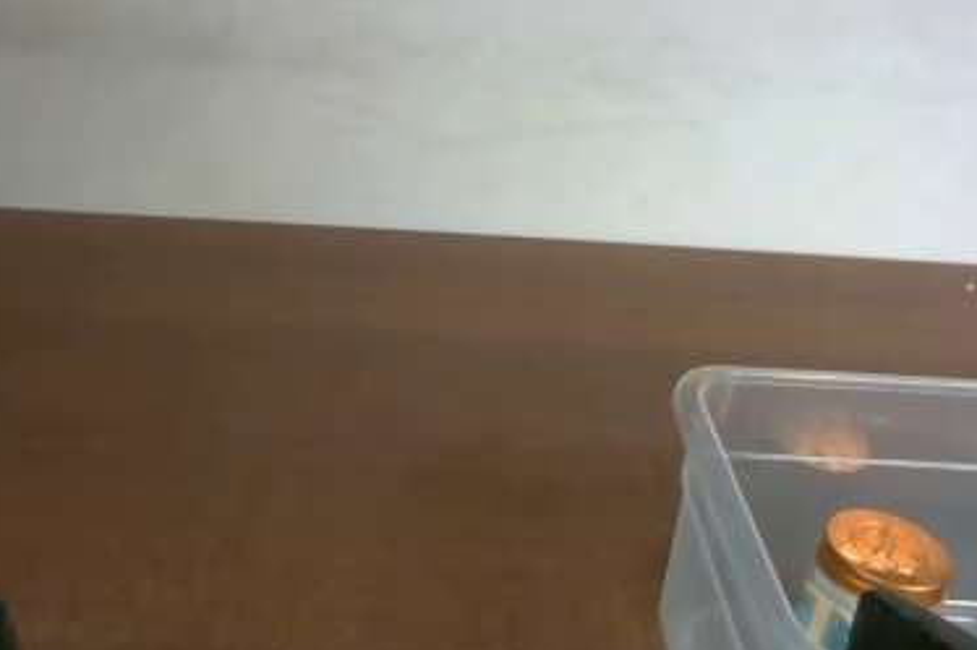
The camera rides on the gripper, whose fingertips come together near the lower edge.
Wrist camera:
Question: Quick check: fingertips to the small jar, along the approach axis, how far (cm)? A rough figure will do.
Answer: approx. 15 centimetres

Question: Estimate the left/right move needed to align the gripper with the small jar. I need it in cm. A rough figure will do.
Answer: right by 15 centimetres

